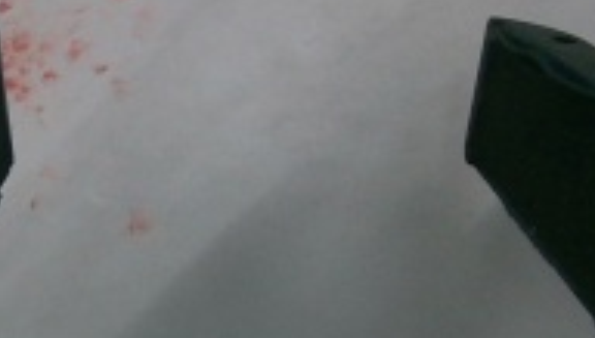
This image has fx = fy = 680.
Checking point x=497, y=26 against point x=153, y=289, the farther from the camera turns out to be point x=153, y=289.
The vector from point x=162, y=144 to point x=497, y=26 has a length of 3 inches.
Straight-line distance, point x=190, y=79 to point x=283, y=116: 1 inch.
The distance between the lens and point x=60, y=172 is 5 inches.
